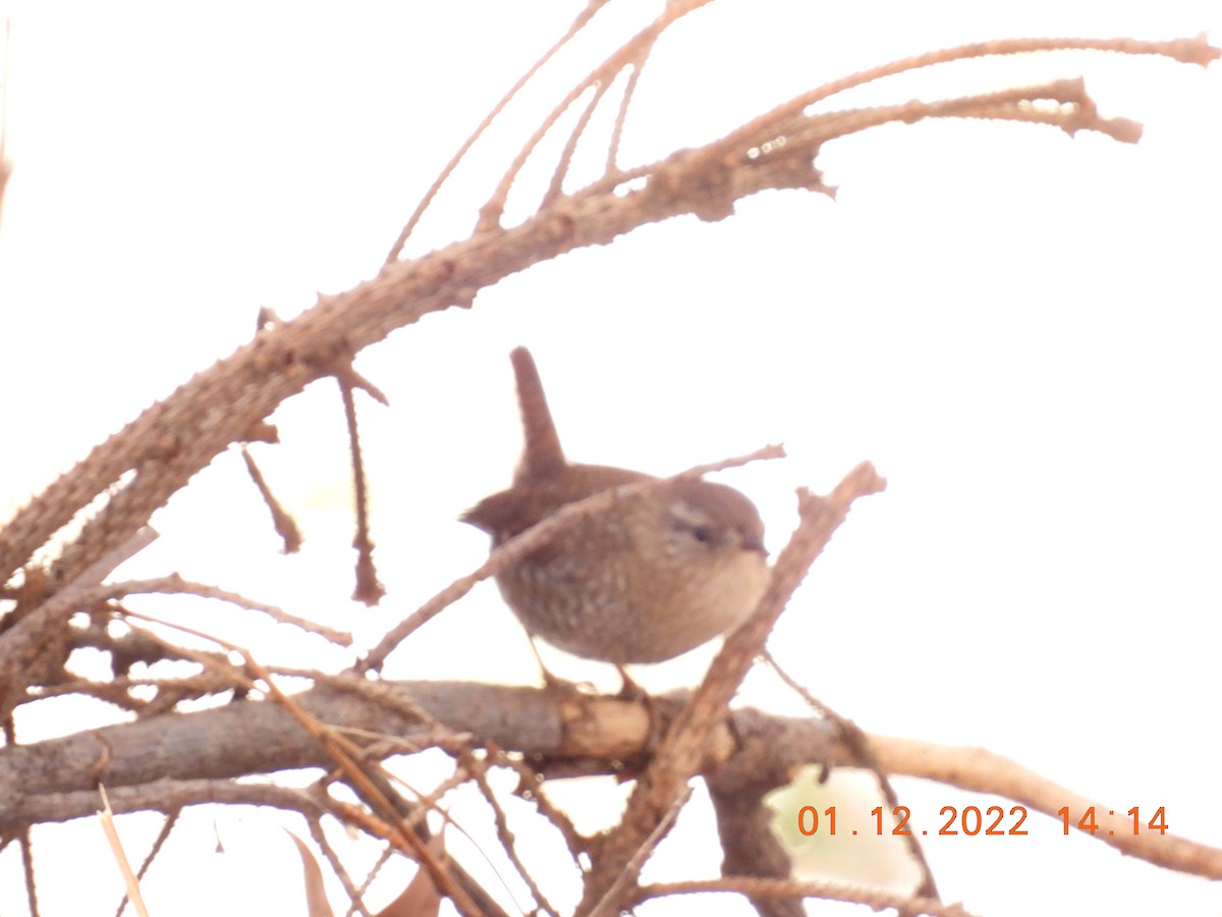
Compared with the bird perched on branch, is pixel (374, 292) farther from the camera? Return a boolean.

False

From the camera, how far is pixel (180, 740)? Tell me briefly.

Somewhere near 34.4 cm.

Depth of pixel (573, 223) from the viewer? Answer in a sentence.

It's about 34.9 cm away.

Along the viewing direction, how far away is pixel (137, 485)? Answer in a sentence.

It's about 33.3 cm away.

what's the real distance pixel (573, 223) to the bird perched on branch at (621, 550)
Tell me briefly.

About 22.2 cm apart.

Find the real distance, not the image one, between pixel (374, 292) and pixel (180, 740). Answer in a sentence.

I'd say 7.9 cm.

